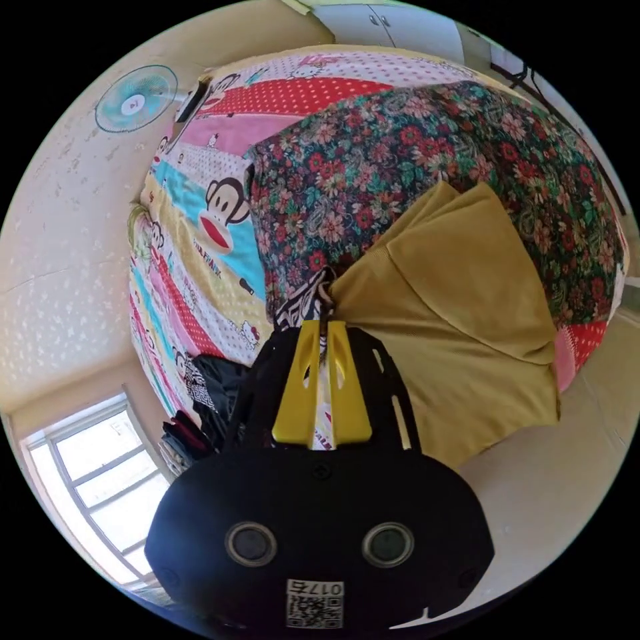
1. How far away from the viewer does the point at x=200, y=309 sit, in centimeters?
38.8 cm
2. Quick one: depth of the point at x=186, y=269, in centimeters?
38.7 cm
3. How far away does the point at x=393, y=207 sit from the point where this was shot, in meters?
0.139 m
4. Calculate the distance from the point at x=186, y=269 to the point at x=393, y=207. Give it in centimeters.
46.8 cm
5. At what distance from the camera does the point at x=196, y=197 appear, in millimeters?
320 mm
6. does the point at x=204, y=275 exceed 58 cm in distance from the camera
No
